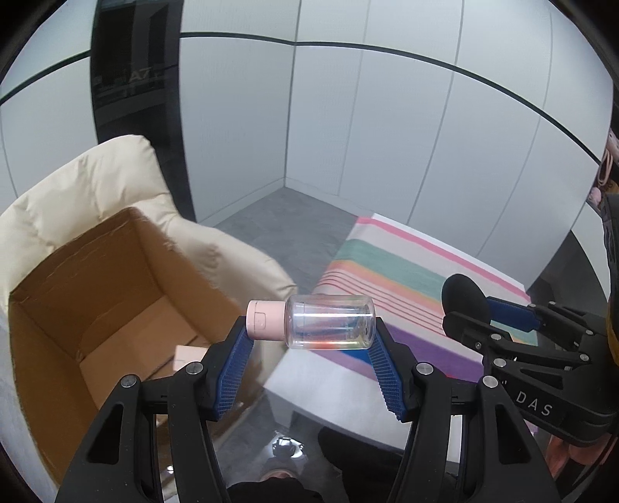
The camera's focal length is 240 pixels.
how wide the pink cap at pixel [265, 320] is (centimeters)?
Approximately 1.8 cm

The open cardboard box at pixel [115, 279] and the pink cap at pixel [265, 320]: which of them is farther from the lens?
The open cardboard box

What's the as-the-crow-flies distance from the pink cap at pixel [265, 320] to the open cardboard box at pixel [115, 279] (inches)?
Approximately 15.1 in

